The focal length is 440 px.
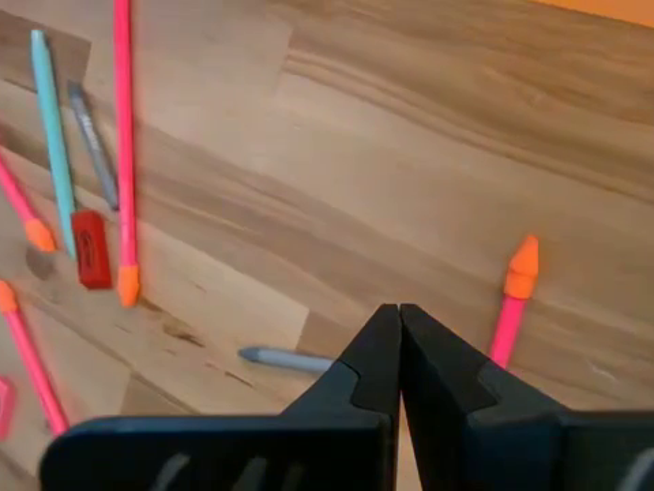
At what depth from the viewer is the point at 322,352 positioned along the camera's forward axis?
22.3 cm

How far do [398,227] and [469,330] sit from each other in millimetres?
56

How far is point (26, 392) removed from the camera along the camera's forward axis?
13.18 inches

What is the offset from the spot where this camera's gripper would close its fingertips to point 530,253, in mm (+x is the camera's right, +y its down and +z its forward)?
(64, -16, 66)

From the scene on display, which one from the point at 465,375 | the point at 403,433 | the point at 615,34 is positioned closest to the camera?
the point at 465,375

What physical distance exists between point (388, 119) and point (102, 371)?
0.798 ft

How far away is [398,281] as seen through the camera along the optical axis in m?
0.202

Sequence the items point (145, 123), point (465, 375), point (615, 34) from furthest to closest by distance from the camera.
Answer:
point (145, 123), point (615, 34), point (465, 375)

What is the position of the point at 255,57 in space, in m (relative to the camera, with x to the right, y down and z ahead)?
(-0.036, -0.095, 0.227)

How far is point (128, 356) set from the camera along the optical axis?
0.285m

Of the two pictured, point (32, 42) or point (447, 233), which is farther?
point (32, 42)

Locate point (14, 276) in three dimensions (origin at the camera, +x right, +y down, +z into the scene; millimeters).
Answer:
(-223, 22, 331)

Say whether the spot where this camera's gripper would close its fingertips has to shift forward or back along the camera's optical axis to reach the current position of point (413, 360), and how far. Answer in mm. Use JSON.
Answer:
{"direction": "back", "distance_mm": 24}

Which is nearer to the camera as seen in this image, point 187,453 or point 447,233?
point 187,453

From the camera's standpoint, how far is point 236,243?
0.242 m

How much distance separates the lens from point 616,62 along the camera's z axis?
15.7cm

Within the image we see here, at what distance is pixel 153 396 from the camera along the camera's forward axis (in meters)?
0.278

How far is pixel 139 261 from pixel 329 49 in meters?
0.166

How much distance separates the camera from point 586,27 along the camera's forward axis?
160 mm

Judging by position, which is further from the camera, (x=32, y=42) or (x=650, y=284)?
(x=32, y=42)

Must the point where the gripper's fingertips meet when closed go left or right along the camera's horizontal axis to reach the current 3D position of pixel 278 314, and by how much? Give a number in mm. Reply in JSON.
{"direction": "left", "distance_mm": 44}

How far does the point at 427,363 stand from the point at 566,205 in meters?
0.127

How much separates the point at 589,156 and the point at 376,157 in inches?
3.47

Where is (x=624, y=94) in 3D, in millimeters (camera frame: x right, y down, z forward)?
(112, -57, 156)

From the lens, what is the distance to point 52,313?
31.5 cm

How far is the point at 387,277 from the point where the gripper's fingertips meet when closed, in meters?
0.097

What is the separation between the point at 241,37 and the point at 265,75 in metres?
0.025
